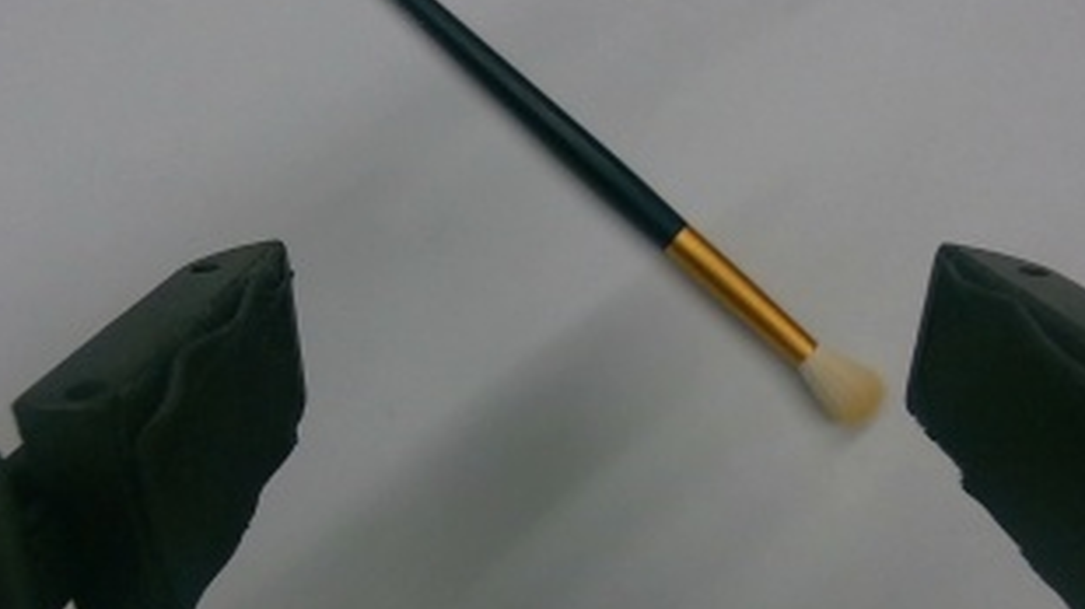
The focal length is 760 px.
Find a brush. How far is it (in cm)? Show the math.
Position in the image: (841, 383)
Endpoints: (410, 16), (872, 412)
Apparent span = √((872 − 410)² + (412 − 16)²) = 608 px
Real span ≈ 12.7 cm
Distance = focal length × real span ÷ apparent span = 760 × 12.7 ÷ 608 = 15.9 cm
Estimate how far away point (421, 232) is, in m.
0.15
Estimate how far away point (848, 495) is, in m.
0.15
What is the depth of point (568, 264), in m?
0.16
